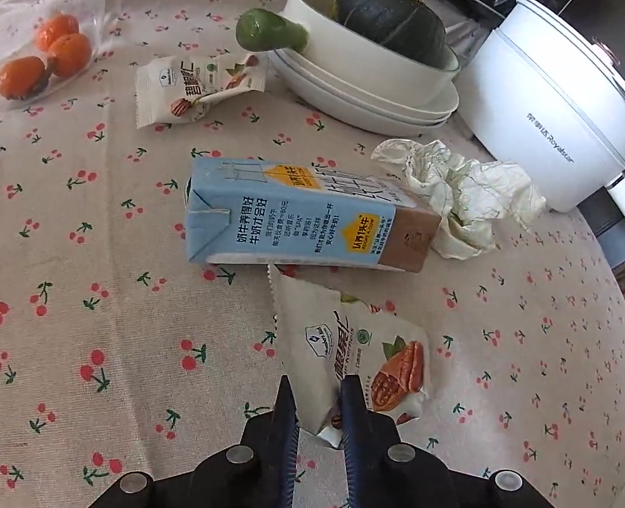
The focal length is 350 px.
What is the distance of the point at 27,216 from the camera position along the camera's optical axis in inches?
5.71

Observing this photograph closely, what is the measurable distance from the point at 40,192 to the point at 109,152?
0.050m

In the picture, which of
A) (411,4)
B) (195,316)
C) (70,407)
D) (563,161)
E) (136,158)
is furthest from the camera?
(563,161)

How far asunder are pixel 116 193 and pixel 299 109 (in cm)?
15.2

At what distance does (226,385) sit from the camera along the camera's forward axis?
143 mm

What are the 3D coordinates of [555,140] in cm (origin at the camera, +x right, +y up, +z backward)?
(23.8, 12.1, -27.4)

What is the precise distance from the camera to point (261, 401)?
0.144 metres

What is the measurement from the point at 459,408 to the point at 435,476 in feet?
0.438

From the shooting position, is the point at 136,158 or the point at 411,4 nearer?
the point at 136,158

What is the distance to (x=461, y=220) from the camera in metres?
0.205

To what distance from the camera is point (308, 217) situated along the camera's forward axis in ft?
0.493

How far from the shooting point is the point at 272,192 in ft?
0.461

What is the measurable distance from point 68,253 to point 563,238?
0.459 metres

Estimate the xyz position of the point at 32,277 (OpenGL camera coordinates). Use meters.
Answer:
(-0.139, -0.006, -0.132)

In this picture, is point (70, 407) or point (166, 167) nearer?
point (70, 407)

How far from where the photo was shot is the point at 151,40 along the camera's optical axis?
10.07 inches

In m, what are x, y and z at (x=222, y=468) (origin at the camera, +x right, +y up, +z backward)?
(-0.021, -0.047, -0.066)

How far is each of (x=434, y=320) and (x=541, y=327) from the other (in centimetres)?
11.7

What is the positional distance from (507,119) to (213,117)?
28.0 cm

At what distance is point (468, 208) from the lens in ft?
0.650

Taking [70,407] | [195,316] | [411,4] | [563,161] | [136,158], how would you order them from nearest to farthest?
[70,407]
[195,316]
[136,158]
[411,4]
[563,161]

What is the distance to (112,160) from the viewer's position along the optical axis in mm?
181

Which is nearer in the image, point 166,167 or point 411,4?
point 166,167
